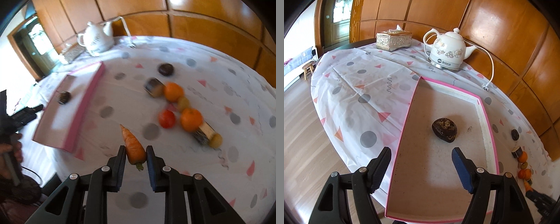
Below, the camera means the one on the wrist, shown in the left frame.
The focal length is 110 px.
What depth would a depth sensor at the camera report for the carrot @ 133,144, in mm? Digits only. 112
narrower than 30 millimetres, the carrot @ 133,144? Yep.
